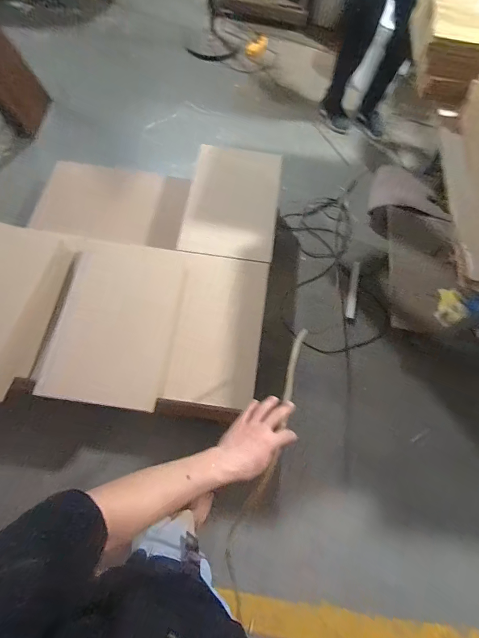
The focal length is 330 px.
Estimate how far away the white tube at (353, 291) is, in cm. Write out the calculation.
Endpoints: (355, 261), (349, 321)
True size ≈ 28.7 cm
Apparent size = √((355 − 349)² + (321 − 261)²) = 60 px
Distance from the camera = focal length × true size ÷ apparent size = 330 × 28.7 ÷ 60 = 157.8 cm
